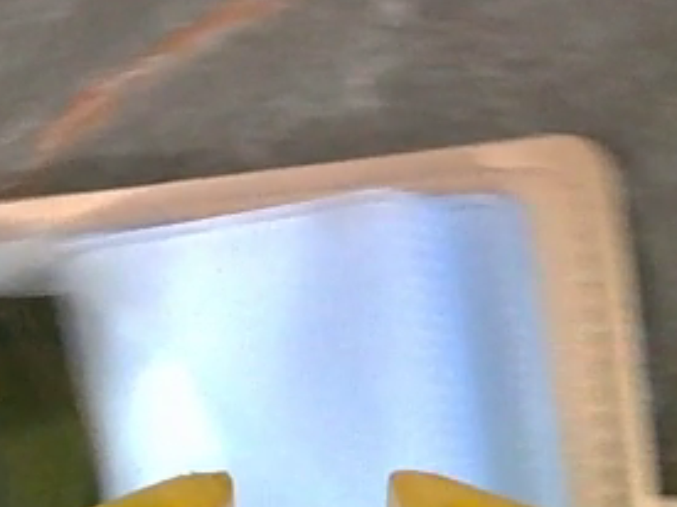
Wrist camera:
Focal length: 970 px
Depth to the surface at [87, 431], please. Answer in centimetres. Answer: 13.8
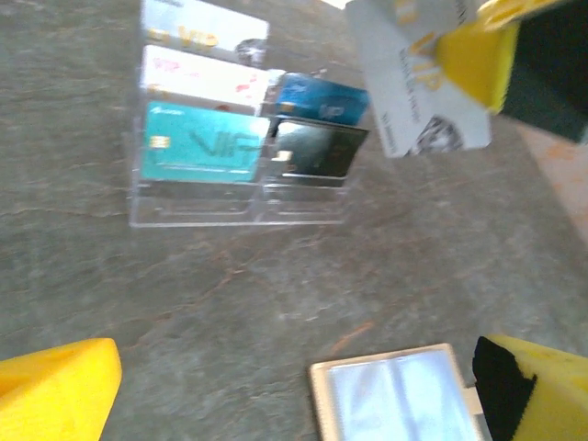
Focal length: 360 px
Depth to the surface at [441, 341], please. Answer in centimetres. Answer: 35.0
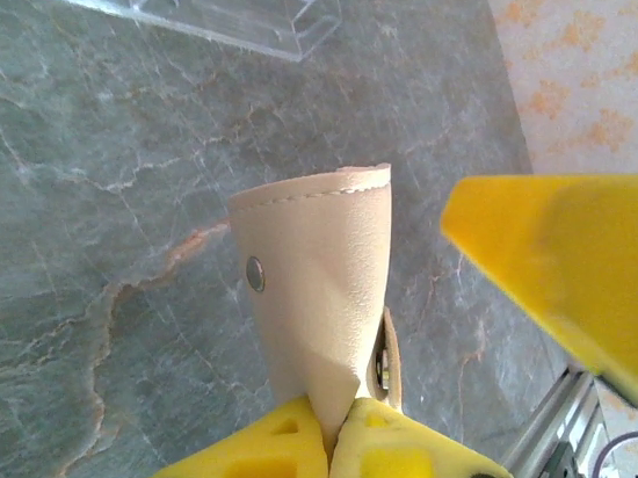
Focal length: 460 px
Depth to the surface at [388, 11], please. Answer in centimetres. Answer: 35.5
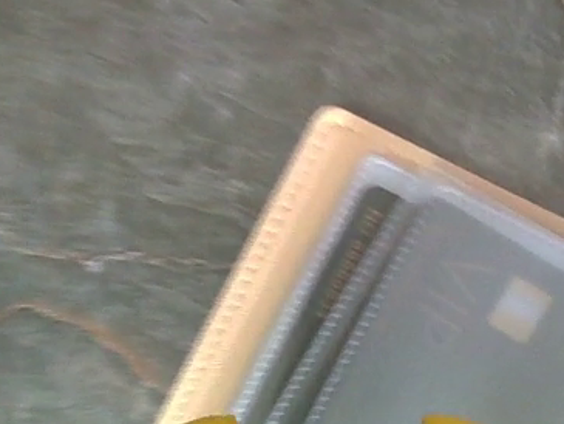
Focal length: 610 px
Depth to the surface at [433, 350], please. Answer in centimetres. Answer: 12.1
